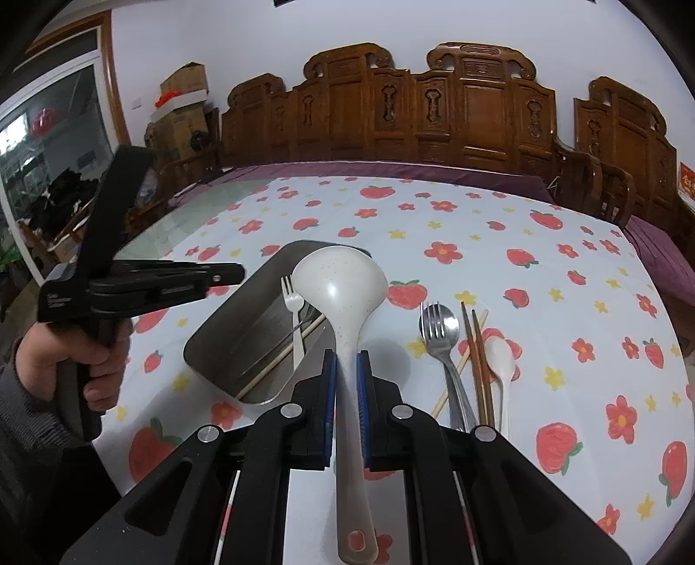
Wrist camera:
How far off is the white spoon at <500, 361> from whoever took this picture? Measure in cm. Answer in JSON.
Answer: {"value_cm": 21.1}
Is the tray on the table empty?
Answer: No, there are utensils in it.
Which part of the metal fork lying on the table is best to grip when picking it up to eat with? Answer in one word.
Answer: Handle
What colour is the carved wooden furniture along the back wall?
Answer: Dark brown
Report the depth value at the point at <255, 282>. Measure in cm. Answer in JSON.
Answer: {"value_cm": 30.0}
